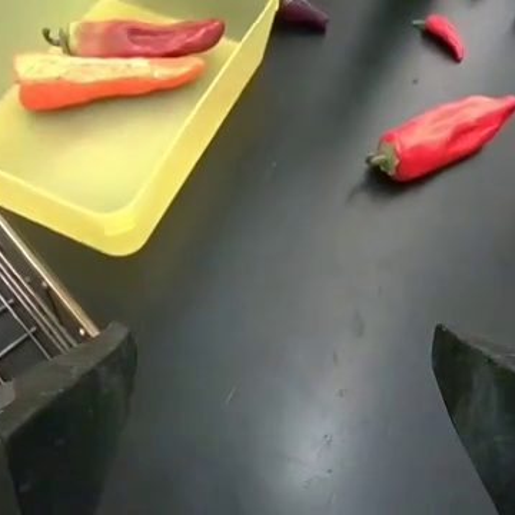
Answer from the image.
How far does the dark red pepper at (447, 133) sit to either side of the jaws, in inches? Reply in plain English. To be in line with the dark red pepper at (447, 133), the fingertips should slide 5.5in to the right.
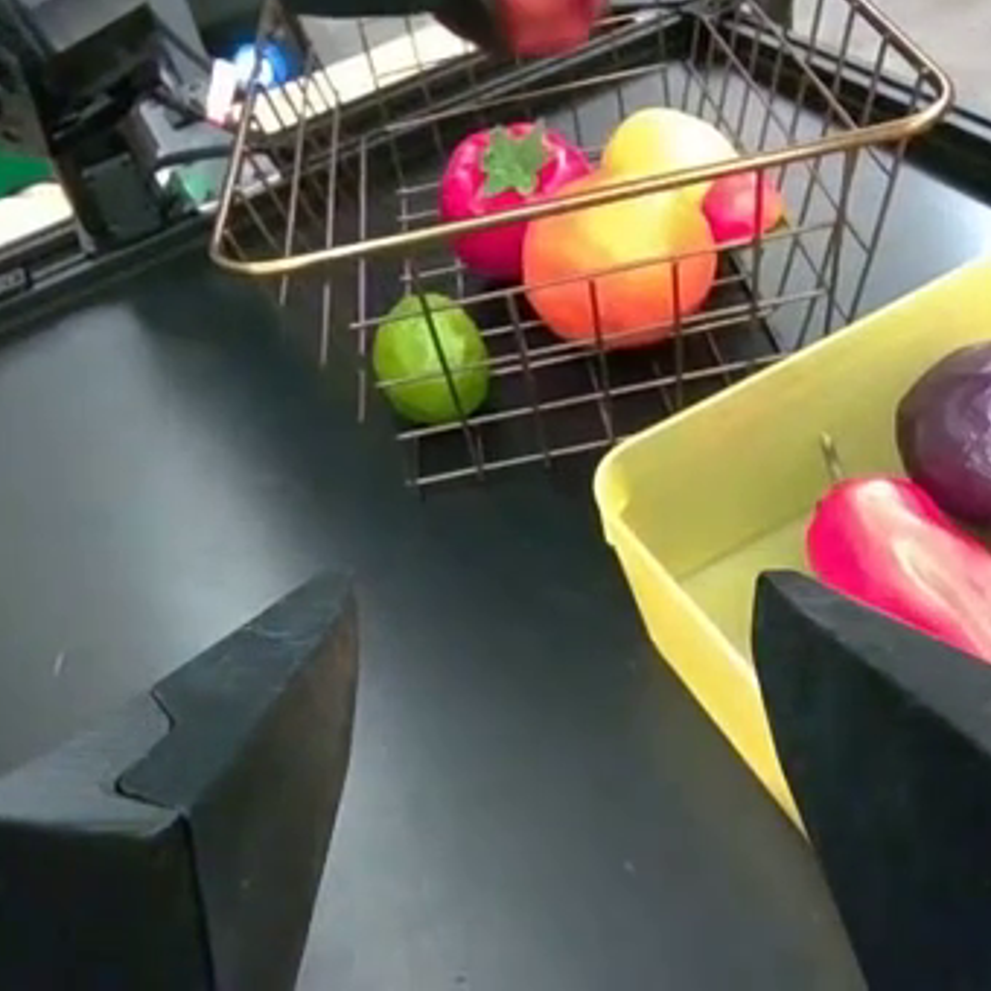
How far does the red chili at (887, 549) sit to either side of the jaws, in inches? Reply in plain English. To be in line with the red chili at (887, 549), the fingertips should slide 4.0in to the right.
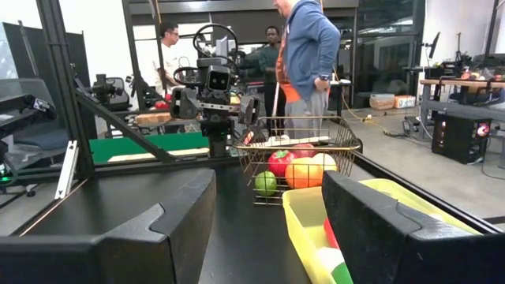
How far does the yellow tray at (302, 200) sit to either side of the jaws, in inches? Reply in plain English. To be in line with the yellow tray at (302, 200), the fingertips should slide 2.7in to the right.
